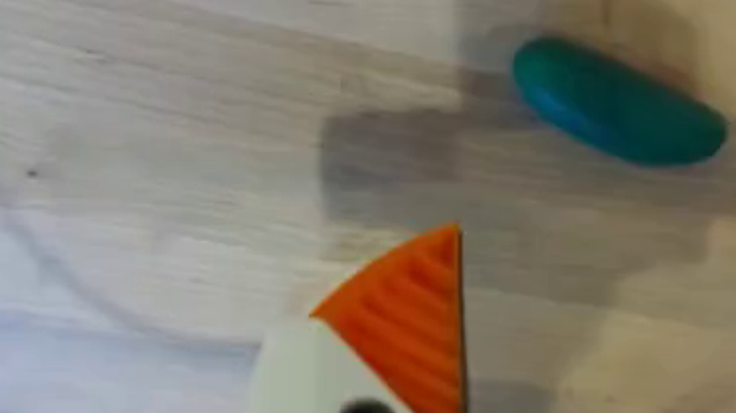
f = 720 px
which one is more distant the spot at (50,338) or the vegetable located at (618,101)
The spot at (50,338).
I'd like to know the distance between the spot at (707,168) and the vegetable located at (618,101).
2.4 in.
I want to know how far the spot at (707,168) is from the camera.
11.9 in.
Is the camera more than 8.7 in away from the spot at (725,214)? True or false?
True.
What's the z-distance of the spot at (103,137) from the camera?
12.1 in.
